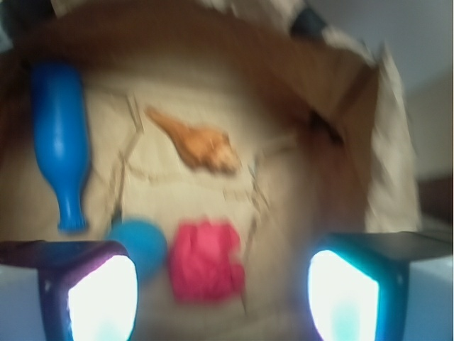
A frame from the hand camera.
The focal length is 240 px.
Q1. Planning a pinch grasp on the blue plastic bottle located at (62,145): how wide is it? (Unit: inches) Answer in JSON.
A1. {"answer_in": 1.3}

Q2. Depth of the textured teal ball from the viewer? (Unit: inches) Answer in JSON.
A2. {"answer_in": 5.6}

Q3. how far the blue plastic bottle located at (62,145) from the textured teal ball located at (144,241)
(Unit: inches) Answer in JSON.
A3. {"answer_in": 3.2}

